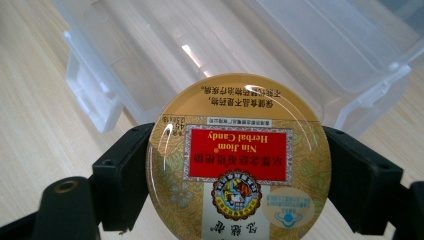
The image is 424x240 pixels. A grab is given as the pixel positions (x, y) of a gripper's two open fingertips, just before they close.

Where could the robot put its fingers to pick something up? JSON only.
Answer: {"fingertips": [[76, 111], [147, 71]]}

